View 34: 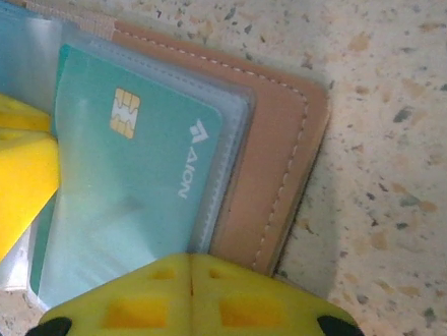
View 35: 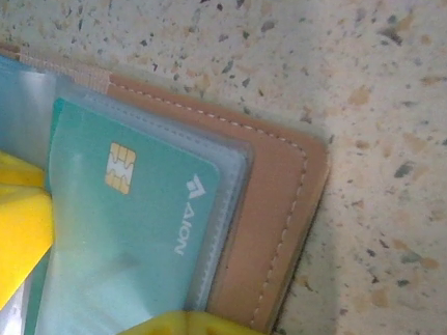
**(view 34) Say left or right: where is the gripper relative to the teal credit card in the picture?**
Right.

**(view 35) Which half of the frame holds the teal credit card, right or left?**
Left.

